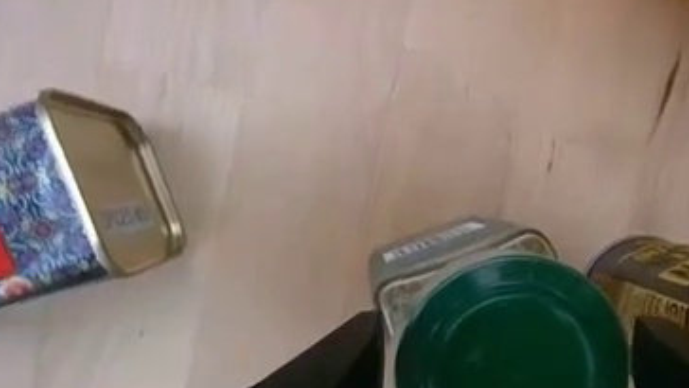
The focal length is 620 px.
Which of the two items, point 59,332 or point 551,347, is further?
point 59,332

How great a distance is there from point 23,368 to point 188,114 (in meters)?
0.10

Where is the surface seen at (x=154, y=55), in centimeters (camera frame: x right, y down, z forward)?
(-6.0, -4.4, 21.4)

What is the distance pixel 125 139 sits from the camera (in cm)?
20.0

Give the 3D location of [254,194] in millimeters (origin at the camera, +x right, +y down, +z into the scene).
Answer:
(-29, 0, 214)

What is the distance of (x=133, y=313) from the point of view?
0.21 meters

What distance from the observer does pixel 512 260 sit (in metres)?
0.11

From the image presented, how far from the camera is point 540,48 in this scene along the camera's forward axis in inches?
8.33

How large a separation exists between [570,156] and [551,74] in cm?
3.0

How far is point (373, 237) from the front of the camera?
213 millimetres

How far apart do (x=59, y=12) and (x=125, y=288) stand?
91 millimetres

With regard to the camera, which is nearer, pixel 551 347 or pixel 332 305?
pixel 551 347

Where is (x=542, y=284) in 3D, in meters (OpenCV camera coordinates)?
(0.034, 0.016, 0.102)

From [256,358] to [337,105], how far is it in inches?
3.59

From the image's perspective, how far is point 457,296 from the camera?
10.5cm

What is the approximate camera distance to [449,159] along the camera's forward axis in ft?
0.70

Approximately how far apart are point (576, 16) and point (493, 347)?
0.505 feet

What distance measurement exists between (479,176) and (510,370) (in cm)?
12.1

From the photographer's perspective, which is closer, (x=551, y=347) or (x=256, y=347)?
(x=551, y=347)

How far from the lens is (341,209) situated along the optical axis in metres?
0.21

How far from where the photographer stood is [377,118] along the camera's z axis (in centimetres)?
21.3
